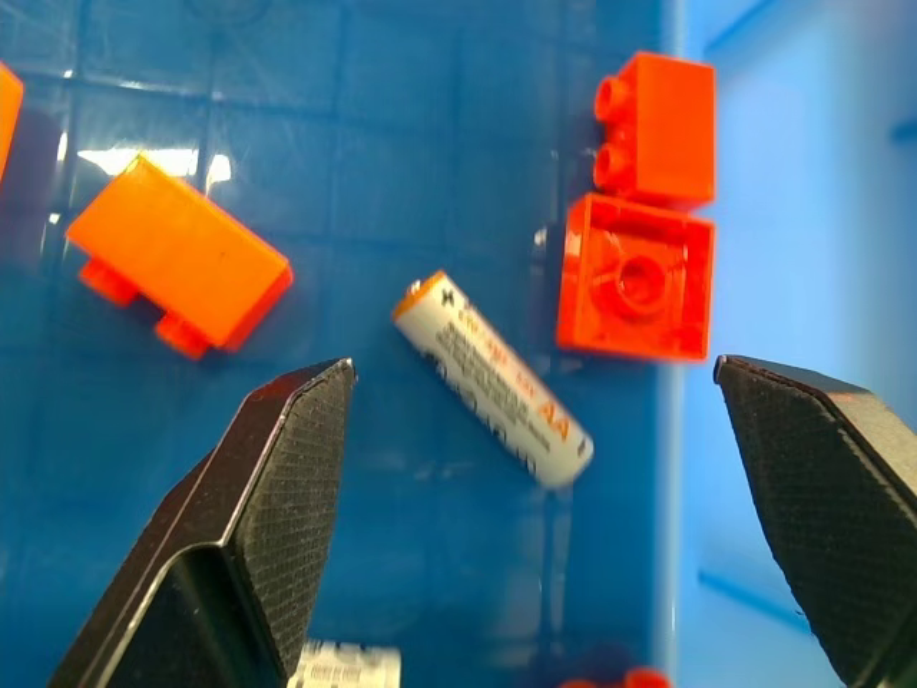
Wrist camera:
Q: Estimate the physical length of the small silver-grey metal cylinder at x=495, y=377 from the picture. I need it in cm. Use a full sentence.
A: Measured along its longest side, the small silver-grey metal cylinder at x=495, y=377 is about 5.4 cm.
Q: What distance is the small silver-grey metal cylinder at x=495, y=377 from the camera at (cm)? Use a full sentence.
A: From where the picture was taken, the small silver-grey metal cylinder at x=495, y=377 is about 11.6 cm away.
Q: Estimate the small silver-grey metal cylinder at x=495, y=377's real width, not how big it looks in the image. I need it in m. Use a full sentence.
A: The breadth of the small silver-grey metal cylinder at x=495, y=377 is about 0.015 m.
